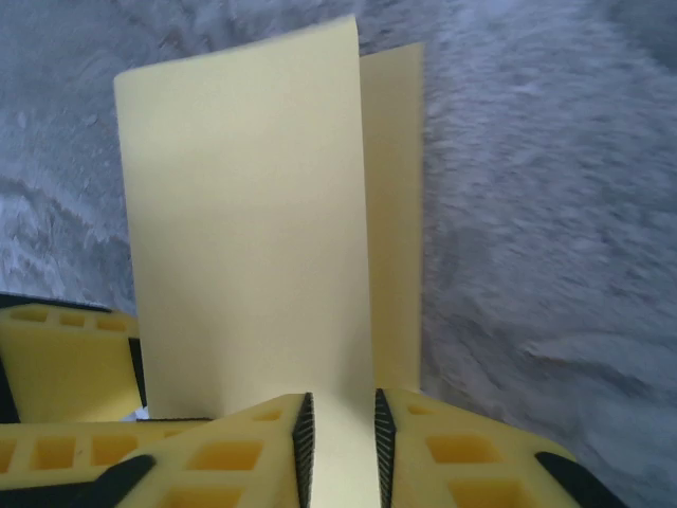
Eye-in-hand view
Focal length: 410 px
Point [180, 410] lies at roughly one hundred twenty-nine millimetres from the camera.
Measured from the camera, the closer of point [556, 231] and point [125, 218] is point [556, 231].
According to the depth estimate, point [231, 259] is one hundred seven millimetres from the camera.
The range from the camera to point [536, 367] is eighty-five millimetres.
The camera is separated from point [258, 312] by one hundred seven millimetres.
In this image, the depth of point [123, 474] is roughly fifty-nine millimetres.
